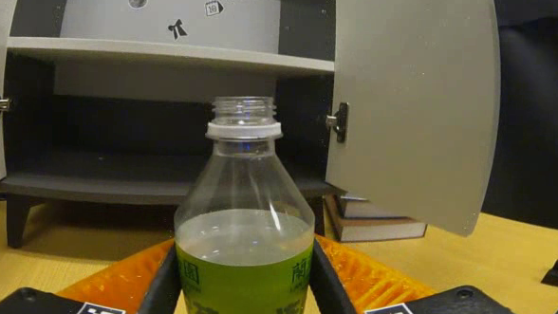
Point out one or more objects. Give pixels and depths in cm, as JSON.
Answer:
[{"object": "bottle", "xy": [243, 265], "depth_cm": 10.9}]

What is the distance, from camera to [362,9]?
1.149 feet

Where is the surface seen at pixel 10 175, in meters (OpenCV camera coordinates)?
(-0.340, 0.047, 0.280)

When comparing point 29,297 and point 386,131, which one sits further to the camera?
point 386,131

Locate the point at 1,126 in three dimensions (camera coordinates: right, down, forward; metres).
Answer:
(-0.323, -0.022, 0.245)

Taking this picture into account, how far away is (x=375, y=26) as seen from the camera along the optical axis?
33.2cm

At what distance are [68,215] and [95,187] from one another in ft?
0.659

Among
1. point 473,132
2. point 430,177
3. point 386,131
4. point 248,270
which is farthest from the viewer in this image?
point 386,131

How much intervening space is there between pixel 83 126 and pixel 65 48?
27.8 centimetres

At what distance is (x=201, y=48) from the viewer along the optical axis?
1.055 feet

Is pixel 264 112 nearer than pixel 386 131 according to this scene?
Yes

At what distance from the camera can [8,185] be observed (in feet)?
0.832

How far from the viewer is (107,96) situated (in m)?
0.492

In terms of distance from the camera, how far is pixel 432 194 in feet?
0.911

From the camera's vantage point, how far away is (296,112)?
1.743 ft

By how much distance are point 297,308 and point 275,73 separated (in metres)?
0.448

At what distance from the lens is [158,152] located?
557 mm

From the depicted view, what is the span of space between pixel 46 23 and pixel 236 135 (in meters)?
0.494
